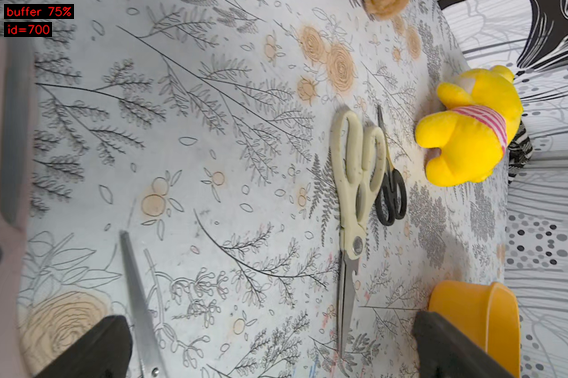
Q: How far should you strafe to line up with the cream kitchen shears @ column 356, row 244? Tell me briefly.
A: Should be 0.081 meters to the right.
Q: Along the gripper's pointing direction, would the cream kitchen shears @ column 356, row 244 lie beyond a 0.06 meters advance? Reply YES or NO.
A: YES.
